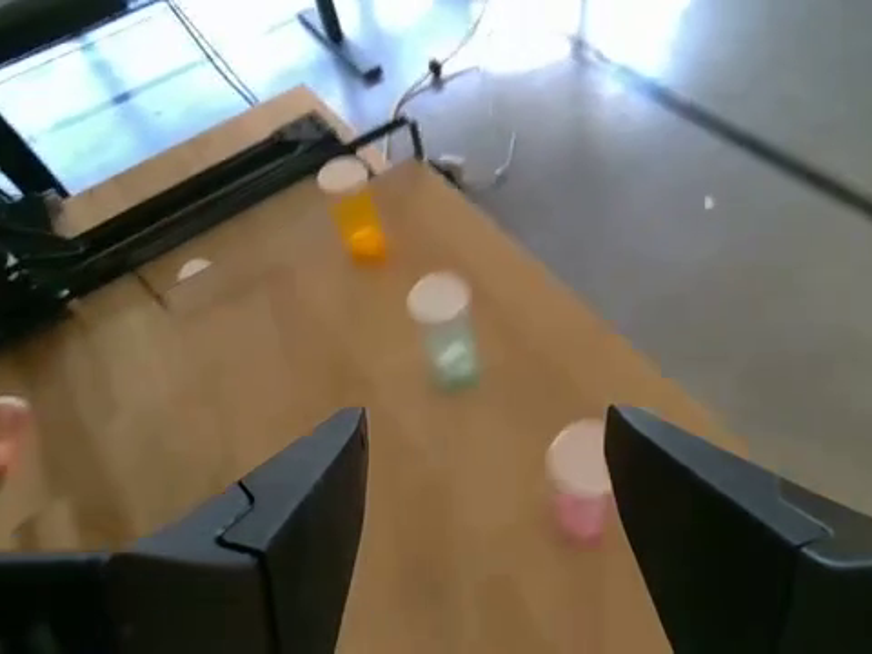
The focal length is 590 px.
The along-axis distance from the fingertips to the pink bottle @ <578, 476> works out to 7.5 cm.
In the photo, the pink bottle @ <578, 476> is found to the right of the gripper.
